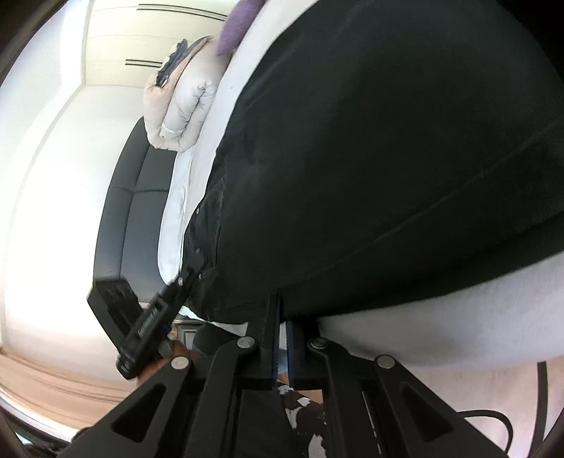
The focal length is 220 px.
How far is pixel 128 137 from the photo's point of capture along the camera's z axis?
1385 millimetres

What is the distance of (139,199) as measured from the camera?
4.366 feet

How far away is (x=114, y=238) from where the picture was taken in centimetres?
119.9

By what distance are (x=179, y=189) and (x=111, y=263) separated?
28.30 inches

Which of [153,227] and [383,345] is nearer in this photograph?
[383,345]

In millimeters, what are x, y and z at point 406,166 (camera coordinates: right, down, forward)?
(45, -28, 67)

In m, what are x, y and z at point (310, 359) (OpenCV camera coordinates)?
(0.010, 0.043, 0.073)

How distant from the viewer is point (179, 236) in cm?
105.7

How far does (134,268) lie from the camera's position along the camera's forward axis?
3.989 feet

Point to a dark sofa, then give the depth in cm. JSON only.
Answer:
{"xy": [138, 204], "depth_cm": 132.2}

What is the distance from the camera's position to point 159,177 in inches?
55.77

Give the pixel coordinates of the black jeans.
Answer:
[370, 158]

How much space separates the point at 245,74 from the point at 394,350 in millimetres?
604

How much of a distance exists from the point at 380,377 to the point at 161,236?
53.70 inches

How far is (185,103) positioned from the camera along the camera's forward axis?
80.6cm

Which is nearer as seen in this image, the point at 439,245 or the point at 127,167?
the point at 439,245

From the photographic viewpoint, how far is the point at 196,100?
0.809m

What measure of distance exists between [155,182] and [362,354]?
1.724m
